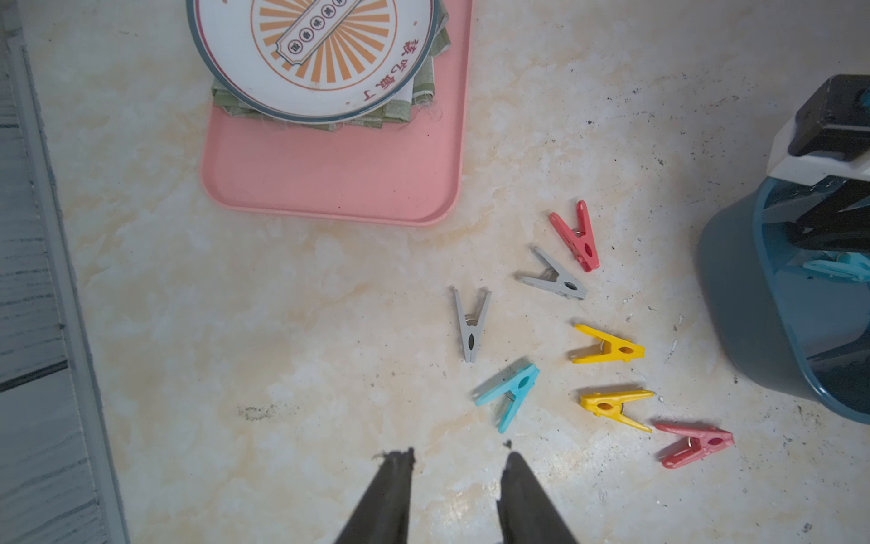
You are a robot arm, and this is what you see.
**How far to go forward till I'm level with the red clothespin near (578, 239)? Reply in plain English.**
The fingertips would come level with the red clothespin near (578, 239) after a forward move of 6.9 inches.

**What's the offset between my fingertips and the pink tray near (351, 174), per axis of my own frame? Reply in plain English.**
Reaching the pink tray means the fingers travel 3.2 inches to the left, 1.9 inches up and 8.5 inches forward.

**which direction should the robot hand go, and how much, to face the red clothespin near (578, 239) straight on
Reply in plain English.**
Aiming the tool tip at the red clothespin near (578, 239) without moving forward requires 4.3 inches to the right and 0.3 inches up.

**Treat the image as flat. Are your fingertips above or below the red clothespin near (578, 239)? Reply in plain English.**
The fingertips appear below the red clothespin near (578, 239) in the image.

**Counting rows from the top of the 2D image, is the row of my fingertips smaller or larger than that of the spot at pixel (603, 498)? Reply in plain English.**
The row number is smaller for the fingertips.

